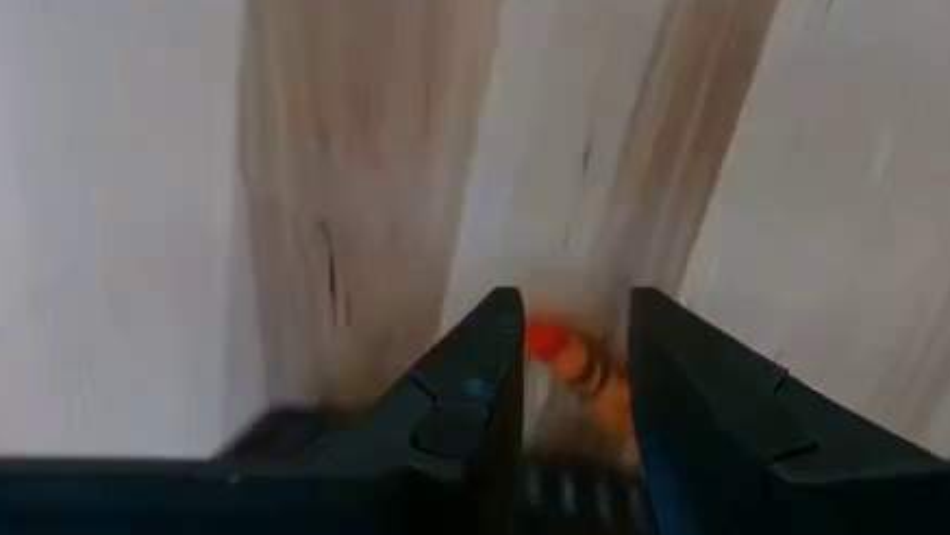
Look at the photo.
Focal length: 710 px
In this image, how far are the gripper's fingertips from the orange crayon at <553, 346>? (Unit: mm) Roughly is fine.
30mm
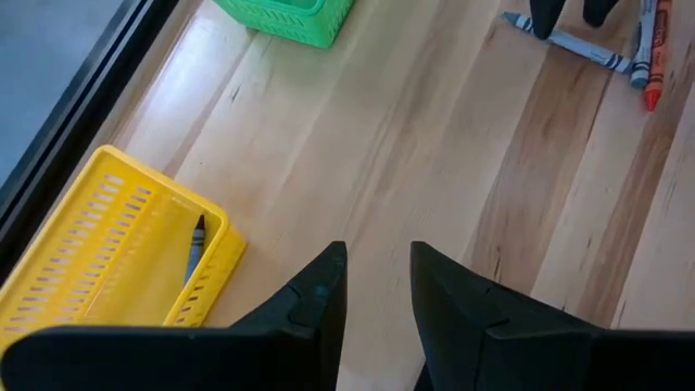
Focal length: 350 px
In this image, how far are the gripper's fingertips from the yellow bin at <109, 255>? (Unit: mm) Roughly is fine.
241mm
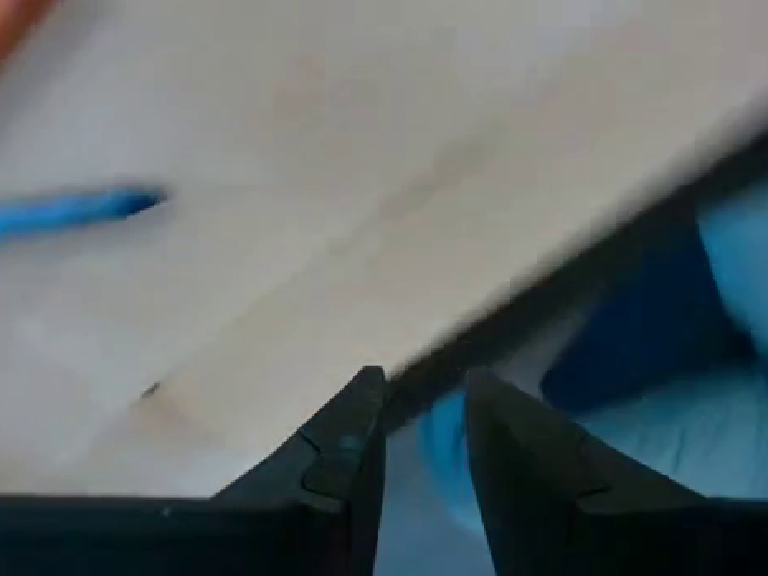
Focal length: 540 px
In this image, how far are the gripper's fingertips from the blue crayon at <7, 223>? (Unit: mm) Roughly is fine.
127mm
